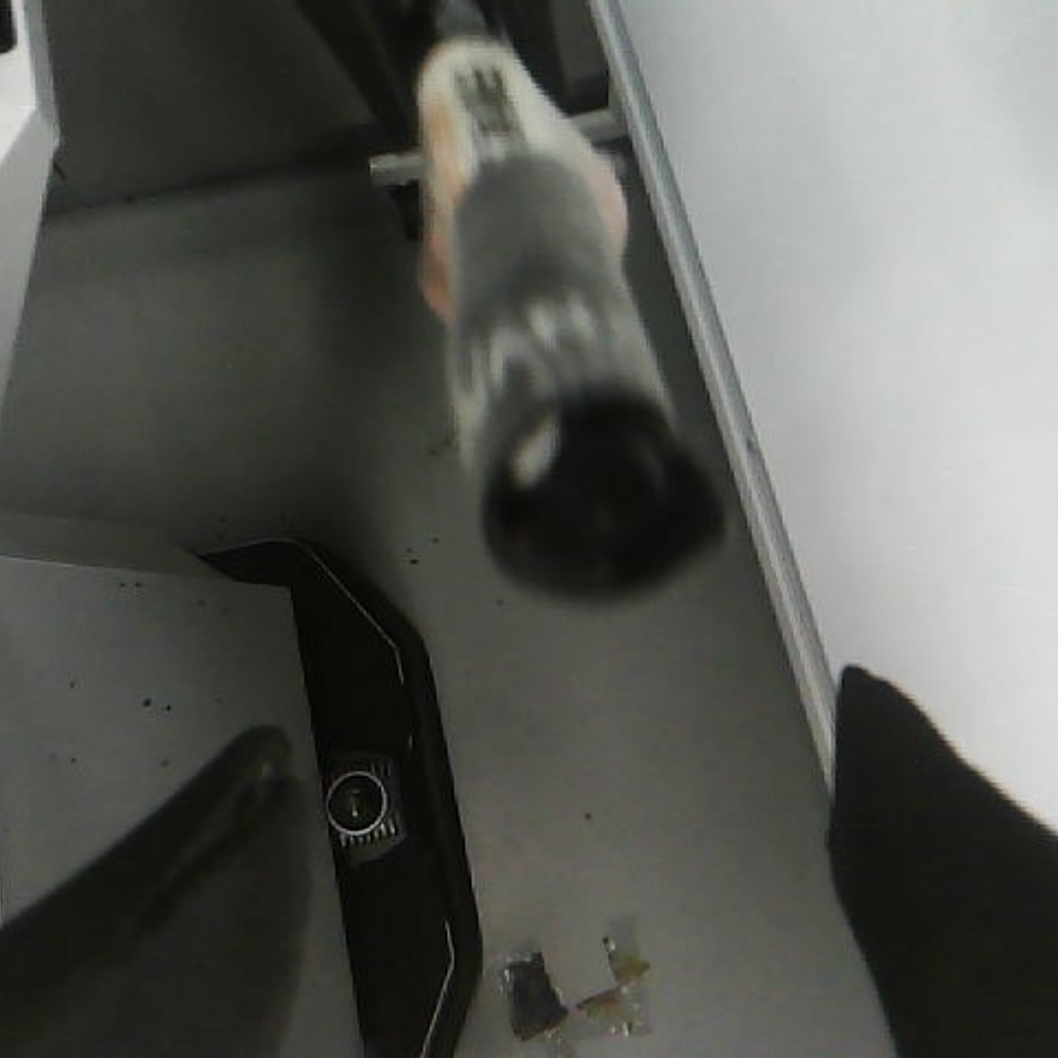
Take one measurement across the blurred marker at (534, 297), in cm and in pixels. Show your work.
Physical size ~ 2.1 cm
Endpoints: (444, 325), (625, 269)
Apparent size = sqrt((625 - 444)**2 + (325 - 269)**2) = 189 px
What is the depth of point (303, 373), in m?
1.21
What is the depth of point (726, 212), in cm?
46.8
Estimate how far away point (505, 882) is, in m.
1.04
